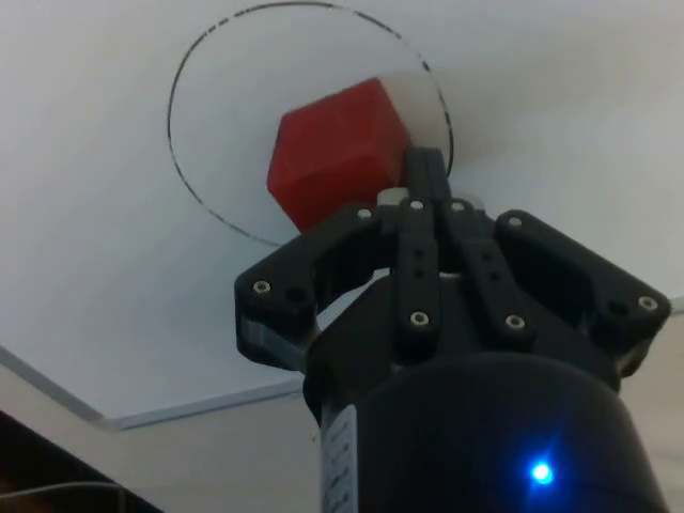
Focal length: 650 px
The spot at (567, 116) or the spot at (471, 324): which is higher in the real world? The spot at (471, 324)
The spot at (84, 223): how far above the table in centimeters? 0.0 cm
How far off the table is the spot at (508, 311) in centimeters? 16.3 cm
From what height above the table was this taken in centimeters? 24.6 cm
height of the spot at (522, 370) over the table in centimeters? 18.3 cm
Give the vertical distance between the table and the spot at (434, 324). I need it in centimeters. 16.7 cm
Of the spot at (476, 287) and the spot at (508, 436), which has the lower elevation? The spot at (476, 287)
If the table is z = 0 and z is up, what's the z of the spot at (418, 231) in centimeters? 12.7 cm
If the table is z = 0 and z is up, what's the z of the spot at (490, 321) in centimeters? 16.6 cm
